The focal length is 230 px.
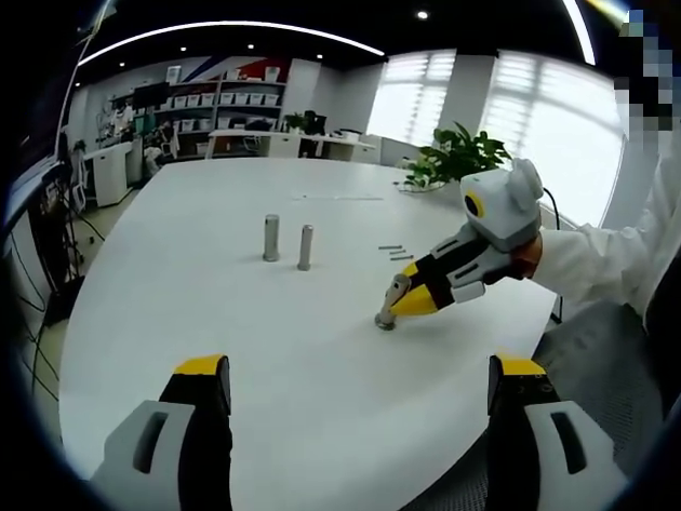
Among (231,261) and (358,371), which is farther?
(231,261)

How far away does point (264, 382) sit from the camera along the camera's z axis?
0.554 feet

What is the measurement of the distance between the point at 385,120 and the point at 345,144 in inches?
41.18

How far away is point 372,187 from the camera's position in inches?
31.48

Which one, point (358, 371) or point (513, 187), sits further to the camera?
point (358, 371)

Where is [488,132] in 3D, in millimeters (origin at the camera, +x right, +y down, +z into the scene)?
(1674, -1446, 1953)

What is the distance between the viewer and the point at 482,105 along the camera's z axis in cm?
189.6

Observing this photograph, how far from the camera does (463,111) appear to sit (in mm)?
2149

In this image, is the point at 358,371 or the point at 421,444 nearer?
the point at 421,444

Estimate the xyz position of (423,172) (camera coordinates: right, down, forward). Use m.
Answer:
(0.330, -0.339, 0.839)

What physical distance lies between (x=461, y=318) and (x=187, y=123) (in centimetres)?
545.9

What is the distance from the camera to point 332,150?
3513mm

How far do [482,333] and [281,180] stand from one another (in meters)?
0.654

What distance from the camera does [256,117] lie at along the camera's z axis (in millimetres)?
4050

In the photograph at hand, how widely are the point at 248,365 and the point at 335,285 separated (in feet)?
0.516

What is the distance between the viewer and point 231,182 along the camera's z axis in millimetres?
602

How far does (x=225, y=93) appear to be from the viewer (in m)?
3.436

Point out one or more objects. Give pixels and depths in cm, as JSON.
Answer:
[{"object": "tabletop", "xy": [330, 352], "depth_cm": 21.1}]
